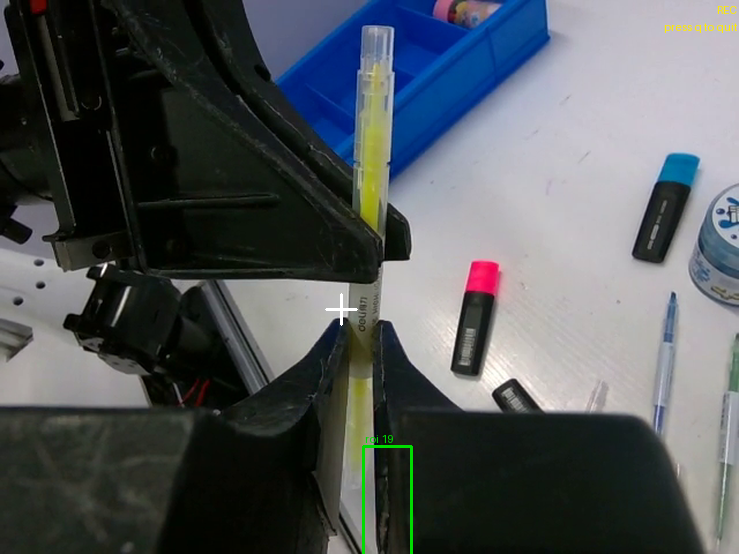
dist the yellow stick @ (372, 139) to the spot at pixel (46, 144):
10.2 centimeters.
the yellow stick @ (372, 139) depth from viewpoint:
12.3 centimeters.
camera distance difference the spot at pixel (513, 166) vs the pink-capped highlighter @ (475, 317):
8.4 centimeters.
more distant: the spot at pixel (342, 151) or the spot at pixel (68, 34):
The spot at pixel (342, 151).
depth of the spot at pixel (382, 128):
12.3 centimeters.
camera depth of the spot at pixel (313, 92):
59.4 centimeters.
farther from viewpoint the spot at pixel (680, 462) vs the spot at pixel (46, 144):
The spot at pixel (680, 462).
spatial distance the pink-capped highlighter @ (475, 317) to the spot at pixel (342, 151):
21.4 centimeters.
